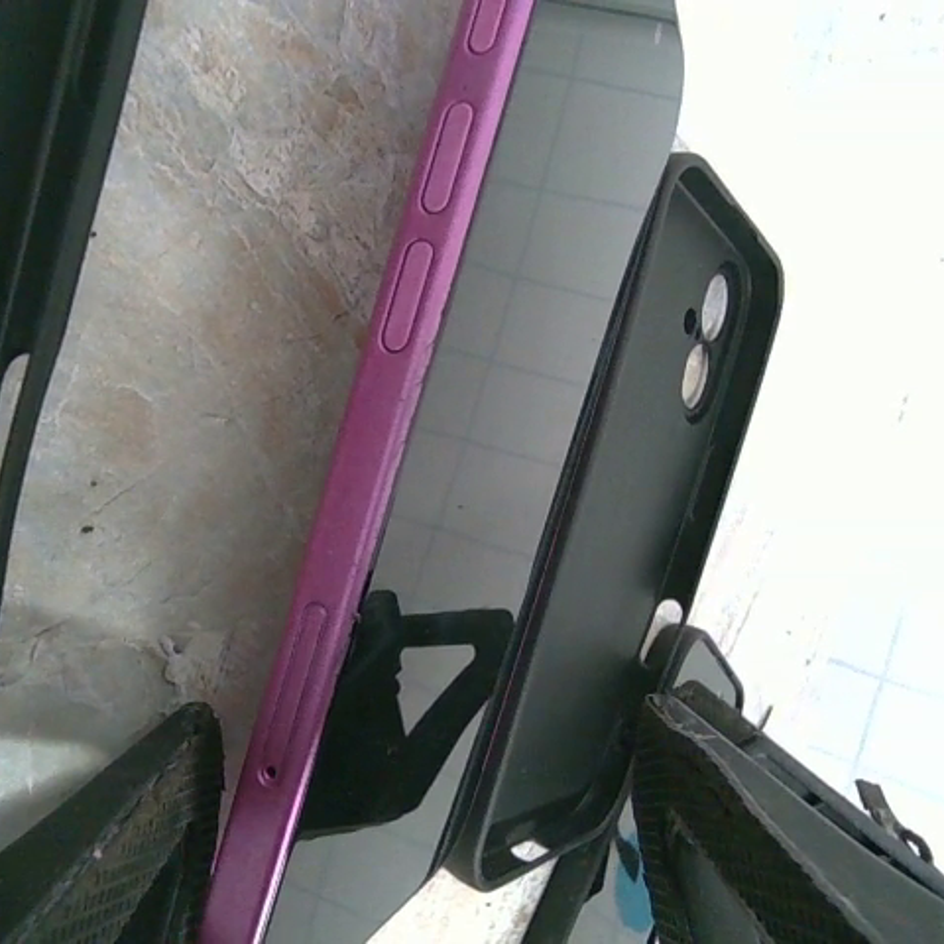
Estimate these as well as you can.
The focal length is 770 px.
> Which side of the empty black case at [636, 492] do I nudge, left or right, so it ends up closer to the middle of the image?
right
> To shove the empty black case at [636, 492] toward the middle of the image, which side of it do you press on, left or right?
right
